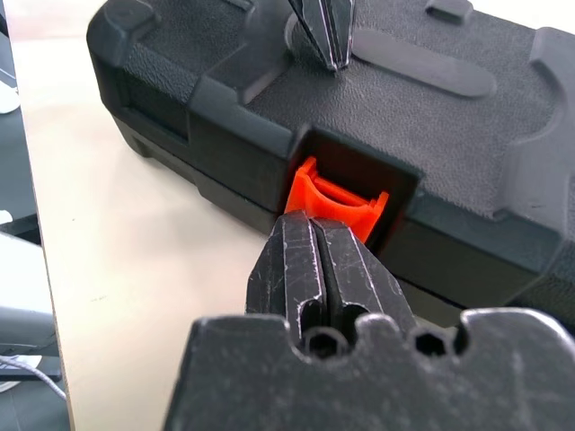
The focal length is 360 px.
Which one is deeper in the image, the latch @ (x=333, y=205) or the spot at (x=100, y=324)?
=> spot at (x=100, y=324)
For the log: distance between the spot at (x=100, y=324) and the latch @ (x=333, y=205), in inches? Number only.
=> 3.7
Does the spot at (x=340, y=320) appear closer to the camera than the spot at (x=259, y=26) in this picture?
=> yep
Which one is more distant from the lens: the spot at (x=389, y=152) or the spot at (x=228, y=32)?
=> spot at (x=228, y=32)
